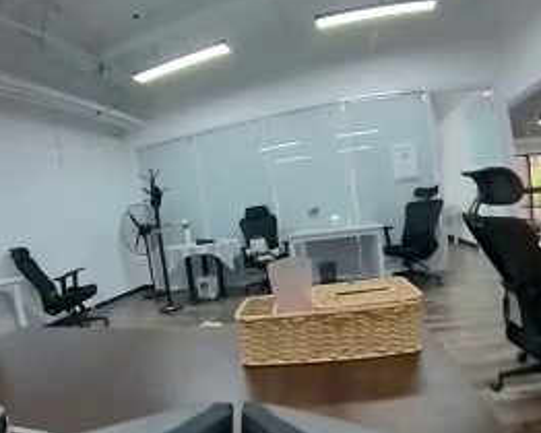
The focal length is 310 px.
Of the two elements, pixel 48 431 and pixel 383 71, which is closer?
pixel 48 431

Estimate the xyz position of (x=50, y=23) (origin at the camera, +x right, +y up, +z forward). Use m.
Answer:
(-2.589, 2.452, 2.991)

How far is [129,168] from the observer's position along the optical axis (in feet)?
15.743

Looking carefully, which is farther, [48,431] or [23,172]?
[23,172]

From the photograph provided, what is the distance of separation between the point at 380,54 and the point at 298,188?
2.147 m

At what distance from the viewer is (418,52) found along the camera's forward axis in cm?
384.2

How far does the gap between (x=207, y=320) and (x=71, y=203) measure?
7.895 feet

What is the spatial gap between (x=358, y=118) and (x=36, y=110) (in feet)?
13.555

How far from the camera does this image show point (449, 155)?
3978mm

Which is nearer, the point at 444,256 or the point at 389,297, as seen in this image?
the point at 389,297

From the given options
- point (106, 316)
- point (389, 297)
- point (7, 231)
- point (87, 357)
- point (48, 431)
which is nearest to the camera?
point (48, 431)

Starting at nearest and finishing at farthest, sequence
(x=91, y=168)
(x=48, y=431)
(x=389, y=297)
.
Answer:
(x=48, y=431)
(x=389, y=297)
(x=91, y=168)

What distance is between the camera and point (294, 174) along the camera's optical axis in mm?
4254

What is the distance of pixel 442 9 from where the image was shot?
3.711 meters

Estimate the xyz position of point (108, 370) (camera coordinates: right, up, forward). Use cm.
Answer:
(-31.2, -29.6, 50.7)

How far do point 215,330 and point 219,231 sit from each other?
152.25 inches

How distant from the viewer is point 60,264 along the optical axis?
3.301 meters

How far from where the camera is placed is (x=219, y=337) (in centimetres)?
64.3

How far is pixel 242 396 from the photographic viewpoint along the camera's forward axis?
40.1cm

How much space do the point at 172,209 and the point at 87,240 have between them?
1.367m

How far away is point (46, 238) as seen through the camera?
3.151 metres

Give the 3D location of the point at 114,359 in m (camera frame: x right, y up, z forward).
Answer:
(-0.325, -0.298, 0.557)

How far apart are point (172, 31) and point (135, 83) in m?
1.401
